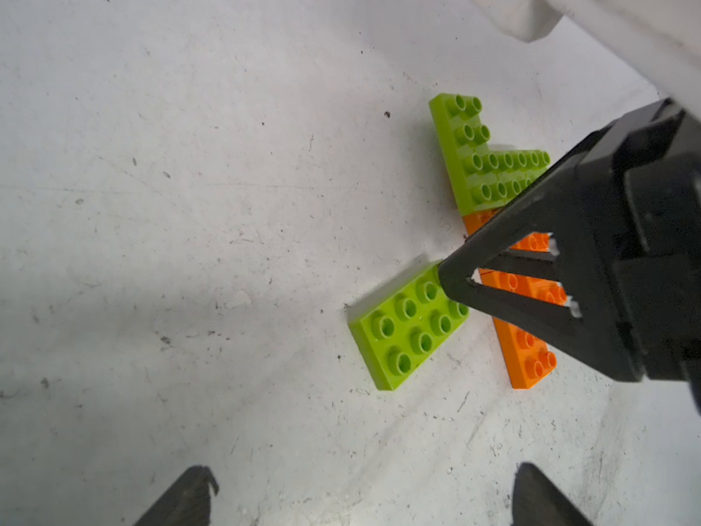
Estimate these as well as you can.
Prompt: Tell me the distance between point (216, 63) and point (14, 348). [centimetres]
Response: Roughly 11.4 centimetres in a straight line.

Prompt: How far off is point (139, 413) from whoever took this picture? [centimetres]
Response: That's 11.9 centimetres.

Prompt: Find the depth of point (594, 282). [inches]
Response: Depth: 4.9 inches.

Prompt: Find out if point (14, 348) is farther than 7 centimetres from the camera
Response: yes

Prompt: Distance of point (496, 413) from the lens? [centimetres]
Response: 22.1 centimetres or so.

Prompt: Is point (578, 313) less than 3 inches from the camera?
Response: no

